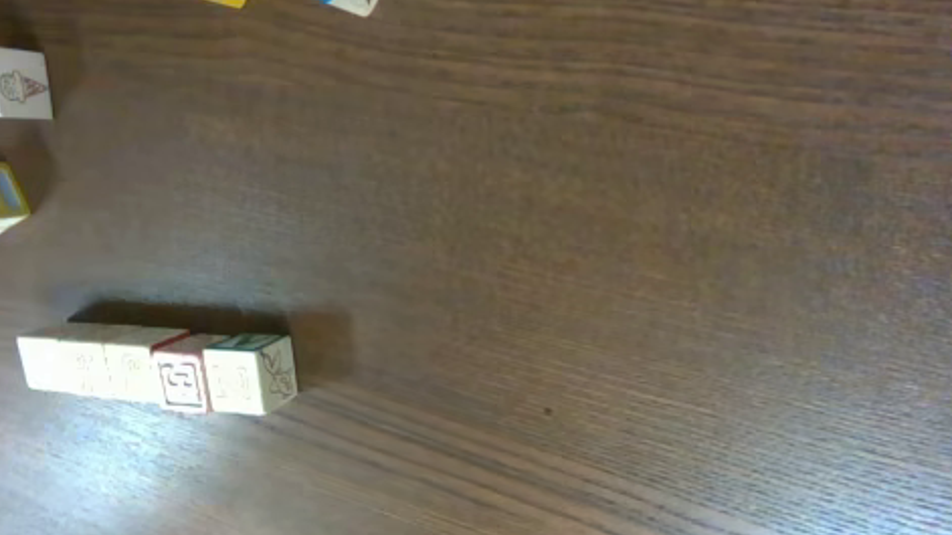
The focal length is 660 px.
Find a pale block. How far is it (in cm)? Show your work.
Location: (251, 358)
Edges: (208, 379), (295, 370)
Apparent size = √((295 - 208)² + (379 - 370)²) = 87 px
Actual size ≈ 3.9 cm
Depth = focal length · actual size / apparent size = 660 · 3.9 / 87 = 29.6 cm
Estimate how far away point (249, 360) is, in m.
0.288
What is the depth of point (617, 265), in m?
0.248
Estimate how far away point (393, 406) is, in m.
0.303
